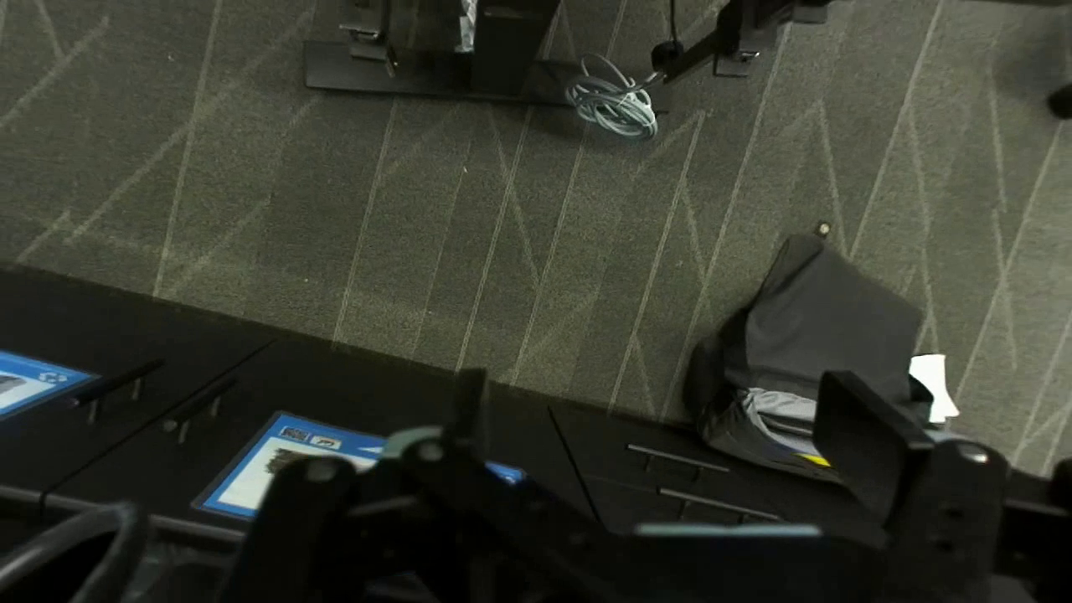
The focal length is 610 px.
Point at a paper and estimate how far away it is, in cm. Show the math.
Location: (928, 365)
Edges: (924, 355), (941, 422)
Span in the image = √((941 - 924)² + (422 - 355)²) = 69 px
Actual span ≈ 14.2 cm
Distance = focal length · actual span / span in the image = 610 · 14.2 / 69 = 125.5 cm
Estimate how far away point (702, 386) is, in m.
1.12
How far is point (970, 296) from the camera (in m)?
1.26
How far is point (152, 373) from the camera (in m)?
0.70
